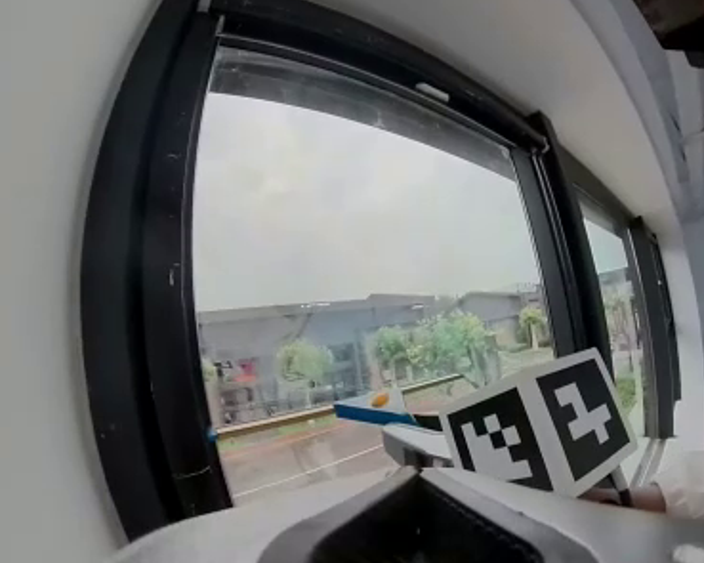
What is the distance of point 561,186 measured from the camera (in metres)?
0.65

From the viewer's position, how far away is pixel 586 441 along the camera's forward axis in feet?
0.30

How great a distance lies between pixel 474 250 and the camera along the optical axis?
23.96 inches

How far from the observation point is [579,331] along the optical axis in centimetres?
57.3

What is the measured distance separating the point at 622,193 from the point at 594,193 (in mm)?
349

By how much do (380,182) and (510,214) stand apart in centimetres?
40.8

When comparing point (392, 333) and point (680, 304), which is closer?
point (392, 333)

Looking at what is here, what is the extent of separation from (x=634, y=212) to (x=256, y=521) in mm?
2460

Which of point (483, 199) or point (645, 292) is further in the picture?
point (645, 292)

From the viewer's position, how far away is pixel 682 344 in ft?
5.47

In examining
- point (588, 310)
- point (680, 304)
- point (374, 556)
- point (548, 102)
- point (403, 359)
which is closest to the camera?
point (374, 556)

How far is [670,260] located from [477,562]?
354.8 cm

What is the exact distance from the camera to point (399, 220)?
1.750ft

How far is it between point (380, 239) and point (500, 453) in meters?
0.43

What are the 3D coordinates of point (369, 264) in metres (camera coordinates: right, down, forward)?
(0.028, -0.029, 0.487)

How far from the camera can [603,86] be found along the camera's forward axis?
561mm

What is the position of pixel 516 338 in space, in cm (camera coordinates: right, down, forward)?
(40.5, 13.5, 62.9)

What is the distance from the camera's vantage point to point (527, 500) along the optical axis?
5.9 cm

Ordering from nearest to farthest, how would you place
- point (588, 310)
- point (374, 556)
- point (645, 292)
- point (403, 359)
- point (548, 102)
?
point (374, 556), point (403, 359), point (588, 310), point (548, 102), point (645, 292)

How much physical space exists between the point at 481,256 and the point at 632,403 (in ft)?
6.30

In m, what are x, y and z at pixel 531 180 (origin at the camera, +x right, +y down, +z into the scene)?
(0.482, -0.301, 0.699)

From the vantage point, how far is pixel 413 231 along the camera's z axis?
1.776ft

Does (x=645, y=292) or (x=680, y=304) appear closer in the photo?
(x=645, y=292)
